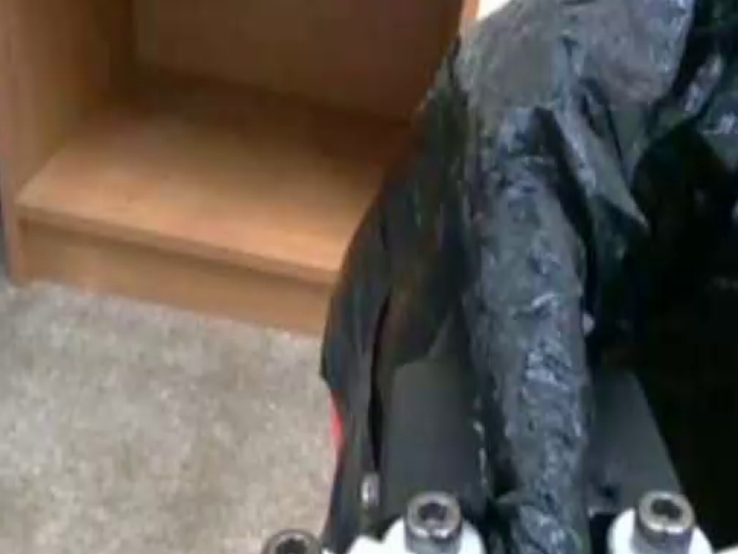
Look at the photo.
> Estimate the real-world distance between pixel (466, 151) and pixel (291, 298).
Measured in 3D, the distance from pixel (466, 151) to pixel (291, 298) is 57.4 centimeters.
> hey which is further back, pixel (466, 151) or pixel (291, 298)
Of pixel (466, 151) and pixel (291, 298), the one farther from the camera is pixel (291, 298).
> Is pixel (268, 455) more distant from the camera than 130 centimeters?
no
